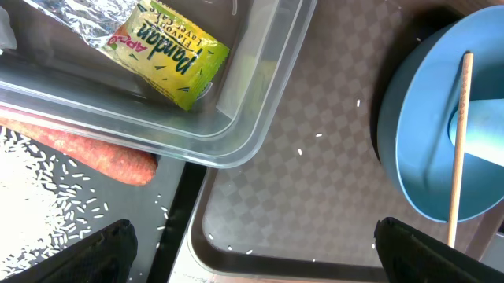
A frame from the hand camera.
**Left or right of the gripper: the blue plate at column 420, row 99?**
right

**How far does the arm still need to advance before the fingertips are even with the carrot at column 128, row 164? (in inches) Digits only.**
3

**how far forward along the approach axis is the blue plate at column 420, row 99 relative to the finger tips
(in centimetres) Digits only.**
19

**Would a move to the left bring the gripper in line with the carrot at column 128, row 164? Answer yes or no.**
yes

